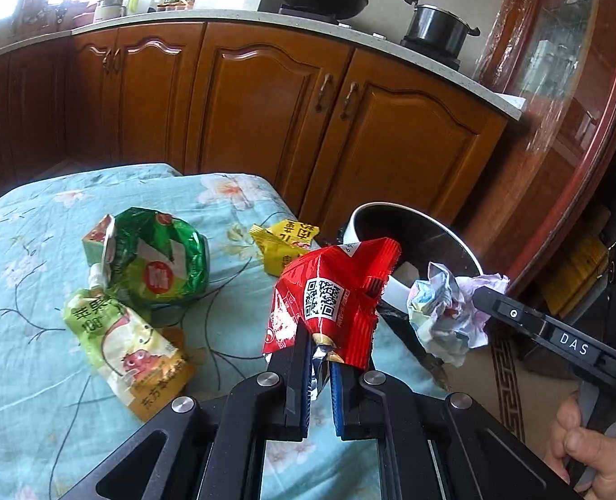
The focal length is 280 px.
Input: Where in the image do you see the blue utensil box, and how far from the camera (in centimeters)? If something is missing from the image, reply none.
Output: none
Input: Using depth, how far is the point at 252,99 from the yellow wrapper at 288,247, in centimeters? If something is missing from the image, reply none.
Output: 60.8 cm
